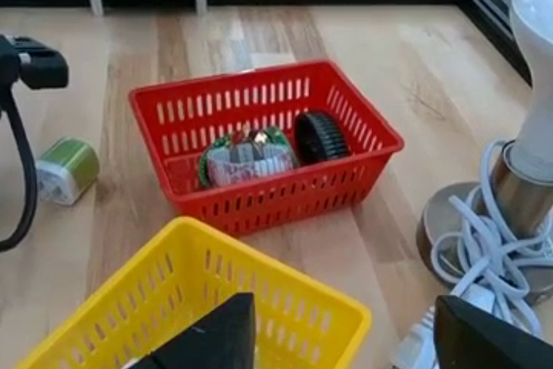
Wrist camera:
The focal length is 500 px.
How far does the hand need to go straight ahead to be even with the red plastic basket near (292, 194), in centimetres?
20.4 cm along the approach axis.
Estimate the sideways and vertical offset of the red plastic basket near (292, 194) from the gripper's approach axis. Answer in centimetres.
It's 1.5 cm to the left and 3.2 cm down in the gripper's frame.
